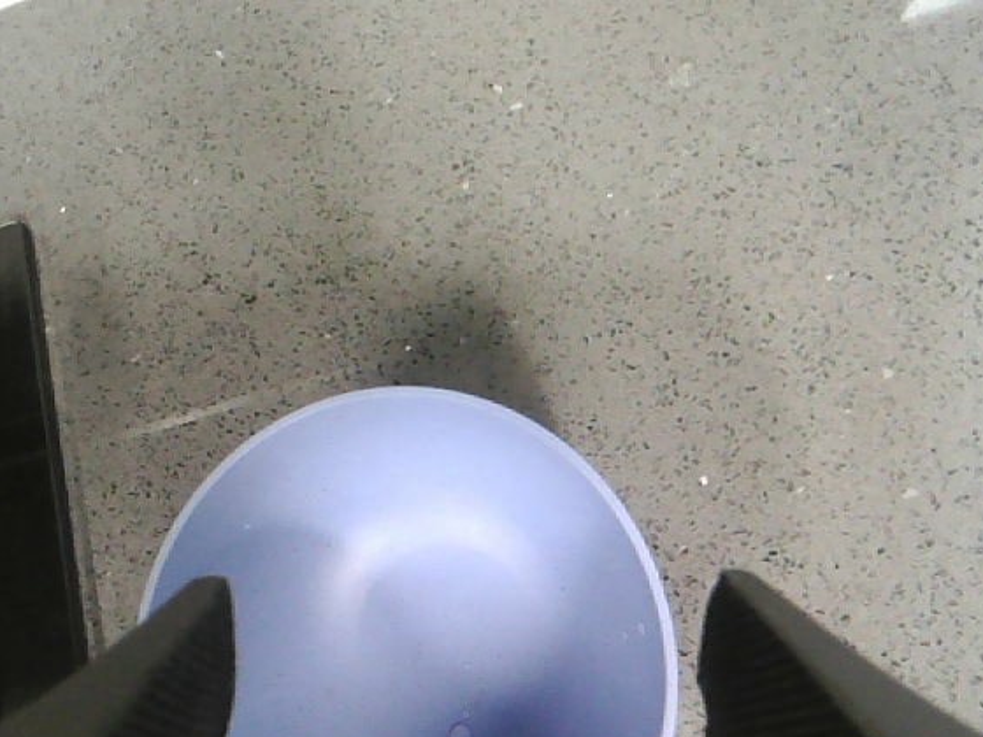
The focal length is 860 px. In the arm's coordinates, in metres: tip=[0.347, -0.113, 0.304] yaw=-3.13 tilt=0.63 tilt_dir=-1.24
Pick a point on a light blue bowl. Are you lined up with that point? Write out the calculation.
Light blue bowl: at (457, 653)
Spot straight below the gripper: (593, 620)
Gap right in the picture ≈ -0.049 m
Gap up in the picture ≈ -0.009 m
Picture right, in the arm's axes = (cos(yaw), sin(yaw)) = (cos(-3.13), sin(-3.13)) = (-1.000, -0.012)
Picture up, in the arm's axes = (-sin(yaw), cos(yaw)) = (0.012, -1.000)
Move = gap right × picture right + gap up × picture up = -0.049 × (-1.000, -0.012) + (-0.009) × (0.012, -1.000) = (0.049, 0.010) m
Goal = tip + move = (0.347, -0.113) + (0.049, 0.010) = (0.396, -0.103) m
Length of the move = √(0.049² + 0.010²) = 0.050 m
Lined up (within 0.02 m)? 0.050 ≥ 0.02, so no
